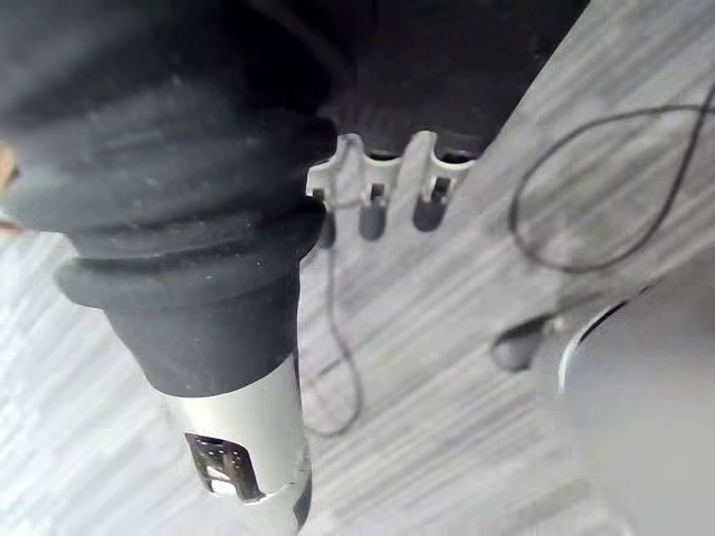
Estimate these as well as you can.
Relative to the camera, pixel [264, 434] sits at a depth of 8 cm.
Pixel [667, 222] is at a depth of 50 cm.
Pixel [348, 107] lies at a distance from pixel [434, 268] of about 49 cm.
